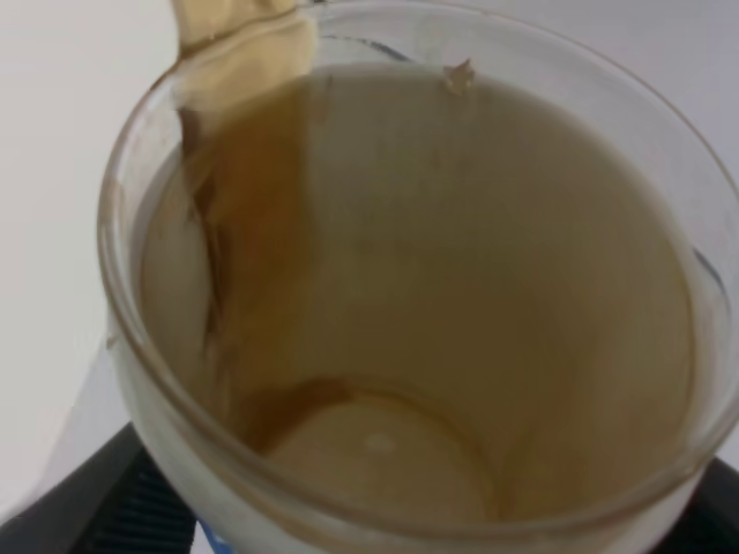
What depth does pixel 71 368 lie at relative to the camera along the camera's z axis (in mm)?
360

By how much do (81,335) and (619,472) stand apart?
0.298 metres

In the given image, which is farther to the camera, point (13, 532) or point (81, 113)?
point (81, 113)

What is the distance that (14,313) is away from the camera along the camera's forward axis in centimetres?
30.1

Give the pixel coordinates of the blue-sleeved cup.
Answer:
(415, 301)

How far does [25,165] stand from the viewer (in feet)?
0.836

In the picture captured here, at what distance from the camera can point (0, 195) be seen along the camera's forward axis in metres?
0.255

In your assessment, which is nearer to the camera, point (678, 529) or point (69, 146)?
point (678, 529)

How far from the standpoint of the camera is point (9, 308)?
0.976ft

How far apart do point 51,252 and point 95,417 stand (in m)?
0.152

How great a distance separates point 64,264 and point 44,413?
0.352 ft

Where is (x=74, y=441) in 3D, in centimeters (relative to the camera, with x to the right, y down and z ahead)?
(-17.2, 9.5, 41.1)

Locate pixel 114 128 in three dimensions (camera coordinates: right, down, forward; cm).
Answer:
(-9.8, -5.7, 27.1)

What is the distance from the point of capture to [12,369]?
1.066ft

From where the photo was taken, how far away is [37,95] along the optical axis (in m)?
0.239

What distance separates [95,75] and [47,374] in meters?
0.165

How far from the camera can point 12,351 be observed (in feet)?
1.038

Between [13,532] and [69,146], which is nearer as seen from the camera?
[13,532]
